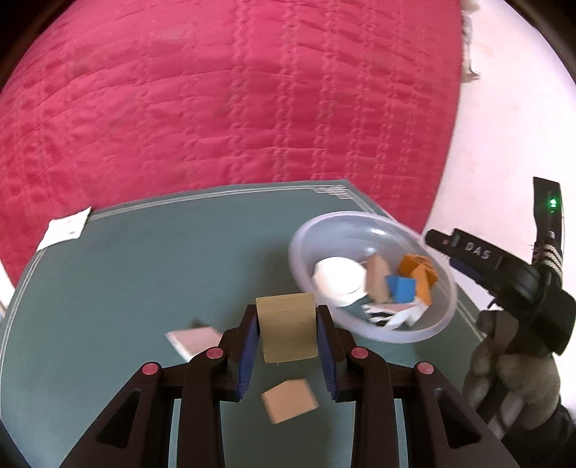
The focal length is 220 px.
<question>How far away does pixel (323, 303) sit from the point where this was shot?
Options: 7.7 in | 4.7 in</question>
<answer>7.7 in</answer>
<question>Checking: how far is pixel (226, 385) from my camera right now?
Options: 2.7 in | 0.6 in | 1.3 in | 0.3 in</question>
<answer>2.7 in</answer>
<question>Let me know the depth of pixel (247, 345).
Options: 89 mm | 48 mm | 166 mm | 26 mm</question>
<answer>89 mm</answer>
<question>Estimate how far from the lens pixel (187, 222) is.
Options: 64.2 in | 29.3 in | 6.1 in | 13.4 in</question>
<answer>13.4 in</answer>
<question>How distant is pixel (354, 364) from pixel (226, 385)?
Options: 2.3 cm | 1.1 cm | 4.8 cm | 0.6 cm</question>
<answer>4.8 cm</answer>
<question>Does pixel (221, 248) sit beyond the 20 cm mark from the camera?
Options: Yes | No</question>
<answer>Yes</answer>
